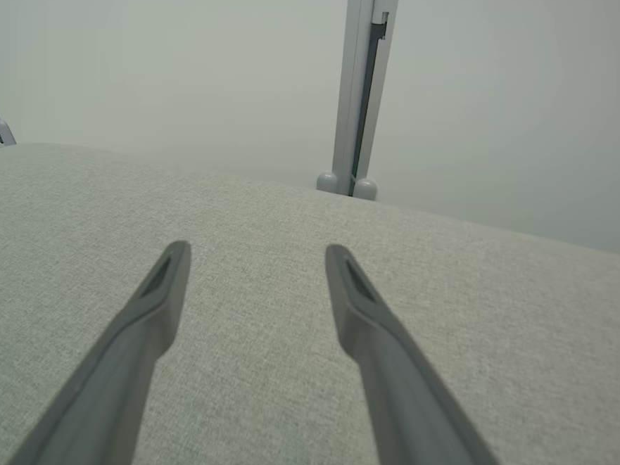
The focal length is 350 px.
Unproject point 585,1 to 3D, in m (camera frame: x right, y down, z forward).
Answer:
(0.315, -0.265, 0.419)

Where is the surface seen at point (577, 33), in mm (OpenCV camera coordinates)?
(316, -237, 438)

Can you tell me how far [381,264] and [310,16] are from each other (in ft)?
1.409

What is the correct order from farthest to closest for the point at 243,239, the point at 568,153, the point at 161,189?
the point at 568,153 > the point at 161,189 > the point at 243,239

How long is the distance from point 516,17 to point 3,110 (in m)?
1.206

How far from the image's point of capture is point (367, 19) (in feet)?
1.648

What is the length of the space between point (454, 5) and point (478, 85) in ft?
0.353

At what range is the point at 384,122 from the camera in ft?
1.882

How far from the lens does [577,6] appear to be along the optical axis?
0.424 m

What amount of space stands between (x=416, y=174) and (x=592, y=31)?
26.9cm

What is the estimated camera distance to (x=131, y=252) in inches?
10.13

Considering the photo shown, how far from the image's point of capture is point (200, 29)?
572 millimetres

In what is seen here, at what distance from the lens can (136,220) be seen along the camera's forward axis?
29.5 cm

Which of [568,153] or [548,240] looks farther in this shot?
[568,153]

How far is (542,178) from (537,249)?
0.948 feet

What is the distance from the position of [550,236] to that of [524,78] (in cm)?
25.0

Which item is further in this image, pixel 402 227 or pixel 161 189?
pixel 161 189

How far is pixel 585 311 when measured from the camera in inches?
9.71

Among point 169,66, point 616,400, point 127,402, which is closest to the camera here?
point 127,402

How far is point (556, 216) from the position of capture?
0.567m

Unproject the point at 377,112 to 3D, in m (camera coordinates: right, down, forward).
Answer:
(0.105, -0.193, 0.567)

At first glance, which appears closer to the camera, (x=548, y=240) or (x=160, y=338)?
(x=160, y=338)

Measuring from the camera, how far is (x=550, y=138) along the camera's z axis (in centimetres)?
51.1
